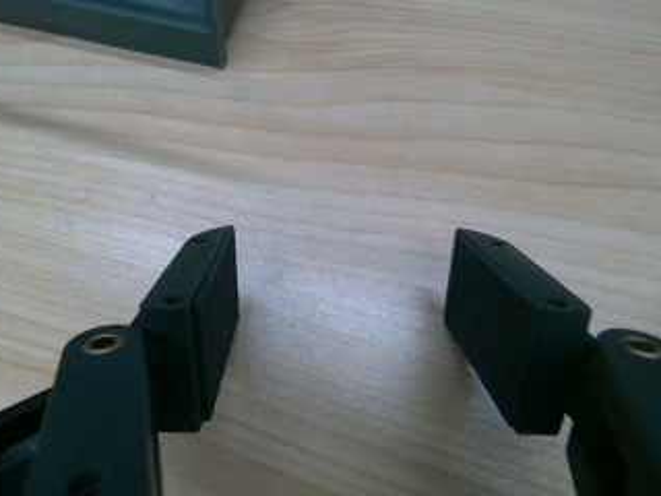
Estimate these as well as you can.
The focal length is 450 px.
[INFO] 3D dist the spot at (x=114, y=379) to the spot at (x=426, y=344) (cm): 7
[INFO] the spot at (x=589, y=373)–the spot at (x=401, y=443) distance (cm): 4
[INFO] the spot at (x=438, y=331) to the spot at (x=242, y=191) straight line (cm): 6
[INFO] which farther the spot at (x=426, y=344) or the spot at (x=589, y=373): spot at (x=426, y=344)
